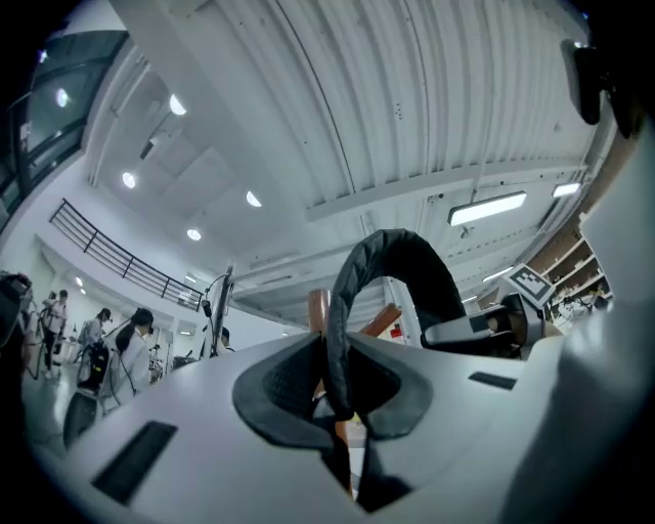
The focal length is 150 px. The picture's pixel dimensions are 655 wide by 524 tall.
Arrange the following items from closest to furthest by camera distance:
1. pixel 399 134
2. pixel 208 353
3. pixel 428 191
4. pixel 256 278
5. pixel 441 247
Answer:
1. pixel 208 353
2. pixel 256 278
3. pixel 399 134
4. pixel 428 191
5. pixel 441 247

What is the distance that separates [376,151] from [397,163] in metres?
0.230

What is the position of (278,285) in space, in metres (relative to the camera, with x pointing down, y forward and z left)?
(0.076, 0.470, 0.153)

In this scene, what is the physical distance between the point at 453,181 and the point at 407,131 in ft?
2.035

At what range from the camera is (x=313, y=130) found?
875 millimetres

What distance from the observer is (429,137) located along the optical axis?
2.992ft

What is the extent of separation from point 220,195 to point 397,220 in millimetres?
2295

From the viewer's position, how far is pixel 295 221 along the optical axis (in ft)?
4.646

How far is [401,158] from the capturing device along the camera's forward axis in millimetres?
1078

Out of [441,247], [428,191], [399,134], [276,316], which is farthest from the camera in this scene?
[441,247]

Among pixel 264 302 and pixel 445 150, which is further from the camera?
pixel 445 150

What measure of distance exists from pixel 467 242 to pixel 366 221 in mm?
2091

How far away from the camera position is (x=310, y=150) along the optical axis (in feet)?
3.273

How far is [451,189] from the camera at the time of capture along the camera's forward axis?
1.133 m

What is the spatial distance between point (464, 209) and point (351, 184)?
1.093 m

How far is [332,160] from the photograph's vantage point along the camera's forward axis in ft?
3.530

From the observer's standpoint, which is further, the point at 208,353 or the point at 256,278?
the point at 256,278

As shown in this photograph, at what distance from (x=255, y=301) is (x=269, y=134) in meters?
1.069

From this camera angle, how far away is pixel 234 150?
71.0cm

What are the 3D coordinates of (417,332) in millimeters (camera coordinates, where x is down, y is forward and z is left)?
(129, 243, -162)

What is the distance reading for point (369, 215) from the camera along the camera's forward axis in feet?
5.216

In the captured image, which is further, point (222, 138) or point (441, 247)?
point (441, 247)

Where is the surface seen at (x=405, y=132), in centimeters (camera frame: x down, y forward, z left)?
(-97.7, 89.8, -59.3)
